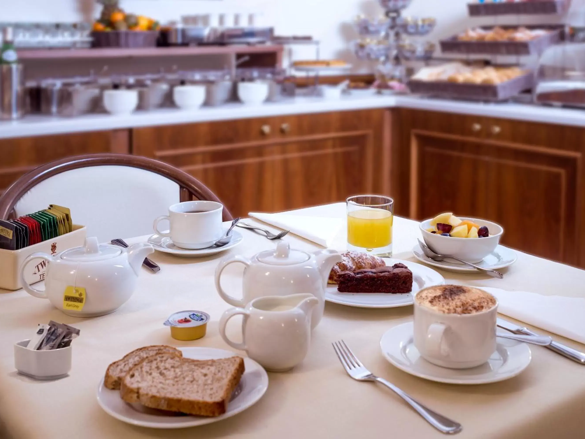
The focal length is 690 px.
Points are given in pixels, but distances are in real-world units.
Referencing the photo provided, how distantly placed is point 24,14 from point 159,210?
1.72m

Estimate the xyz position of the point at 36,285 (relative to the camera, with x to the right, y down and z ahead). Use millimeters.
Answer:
(-395, 102, 1061)

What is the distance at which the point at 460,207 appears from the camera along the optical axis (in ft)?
10.3

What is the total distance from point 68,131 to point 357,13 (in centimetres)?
209

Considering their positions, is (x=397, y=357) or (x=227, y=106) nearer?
(x=397, y=357)

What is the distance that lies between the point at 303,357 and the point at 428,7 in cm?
346

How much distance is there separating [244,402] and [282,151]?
2413 millimetres

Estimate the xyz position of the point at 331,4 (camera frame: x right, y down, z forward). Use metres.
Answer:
(0.22, -1.19, 3.83)

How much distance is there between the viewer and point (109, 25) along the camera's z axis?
289 cm

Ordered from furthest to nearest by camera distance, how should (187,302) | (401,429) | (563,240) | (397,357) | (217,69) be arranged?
(217,69)
(563,240)
(187,302)
(397,357)
(401,429)

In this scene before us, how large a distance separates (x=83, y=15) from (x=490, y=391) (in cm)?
277

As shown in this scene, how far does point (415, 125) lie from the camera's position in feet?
10.7

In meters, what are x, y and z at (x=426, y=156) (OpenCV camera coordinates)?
(0.63, -0.30, 3.27)

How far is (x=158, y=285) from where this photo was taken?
1077 mm

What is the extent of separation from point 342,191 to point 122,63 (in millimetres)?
1182

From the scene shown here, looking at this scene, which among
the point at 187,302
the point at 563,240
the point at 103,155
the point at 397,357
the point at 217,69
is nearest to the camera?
the point at 397,357

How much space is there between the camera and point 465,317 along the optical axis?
74 centimetres

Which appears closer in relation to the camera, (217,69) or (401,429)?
(401,429)

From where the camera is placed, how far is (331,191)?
3264mm

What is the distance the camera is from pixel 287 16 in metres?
3.67

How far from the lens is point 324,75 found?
376 cm

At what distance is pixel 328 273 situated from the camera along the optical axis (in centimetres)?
92

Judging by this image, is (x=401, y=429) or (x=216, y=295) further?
(x=216, y=295)
